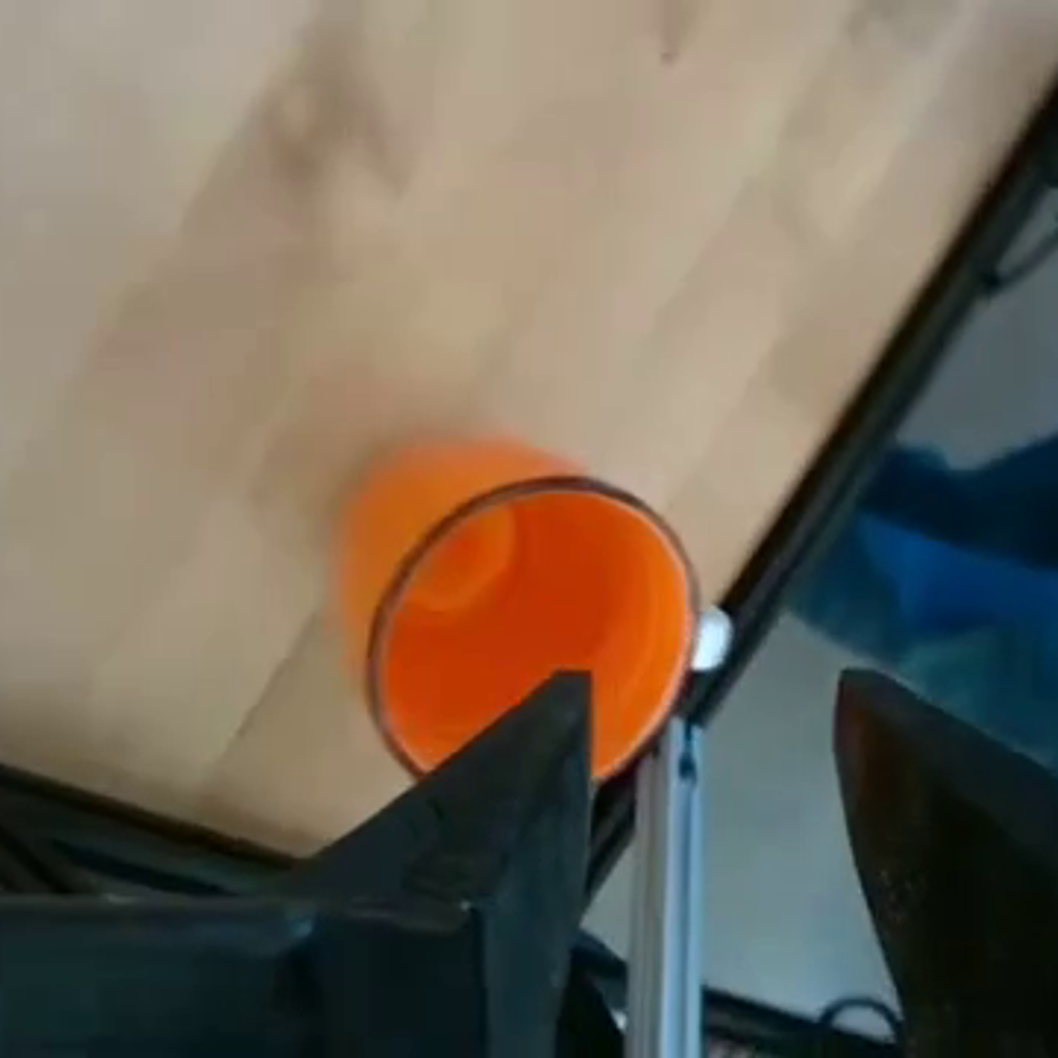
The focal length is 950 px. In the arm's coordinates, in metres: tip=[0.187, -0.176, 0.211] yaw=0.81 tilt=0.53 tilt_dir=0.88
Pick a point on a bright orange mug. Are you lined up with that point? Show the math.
Bright orange mug: pixel (512, 568)
Going straight down, the gripper lands at: (291, 408)
Error right in the image ≈ 0.068 m
Error up in the image ≈ -0.062 m
Image right, in the arm's axes = (cos(yaw), sin(yaw)) = (cos(0.81), sin(0.81)) = (0.689, 0.724)
Image up, in the arm's axes = (-sin(yaw), cos(yaw)) = (-0.724, 0.689)
Move = error right * image right + error up * image up = 0.068 * (0.689, 0.724) + (-0.062) * (-0.724, 0.689) = (0.092, 0.007) m
Target = tip + move = (0.187, -0.176) + (0.092, 0.007) = (0.279, -0.169) m
Distance to move = sqrt(0.092^2 + 0.007^2) = 0.092 m
Lined up (within 0.02 m)? 0.092 >= 0.02, so no
